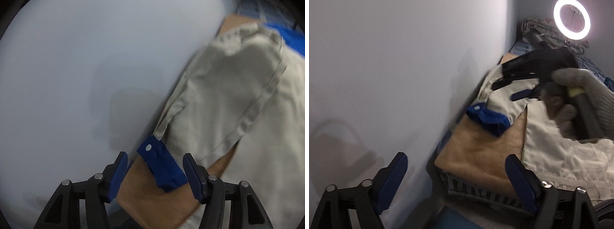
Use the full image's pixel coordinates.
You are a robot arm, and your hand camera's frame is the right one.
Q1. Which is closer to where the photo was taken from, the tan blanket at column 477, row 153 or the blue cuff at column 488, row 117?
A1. The tan blanket.

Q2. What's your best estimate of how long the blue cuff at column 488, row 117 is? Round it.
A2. 4 in.

